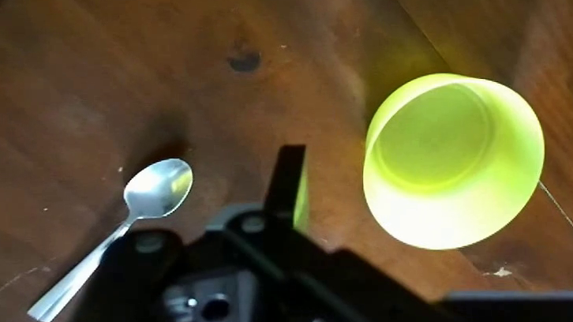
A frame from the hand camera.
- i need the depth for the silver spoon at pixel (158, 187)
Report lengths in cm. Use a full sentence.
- The silver spoon at pixel (158, 187) appears at a camera distance of 38.0 centimetres.
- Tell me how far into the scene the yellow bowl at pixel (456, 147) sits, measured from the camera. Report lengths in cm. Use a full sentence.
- The yellow bowl at pixel (456, 147) sits 41.3 centimetres from the camera.
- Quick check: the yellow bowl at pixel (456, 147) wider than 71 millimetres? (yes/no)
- Yes
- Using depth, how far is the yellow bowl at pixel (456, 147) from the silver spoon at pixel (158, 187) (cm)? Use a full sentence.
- Measured point to point, the yellow bowl at pixel (456, 147) and the silver spoon at pixel (158, 187) are 20.6 centimetres apart.
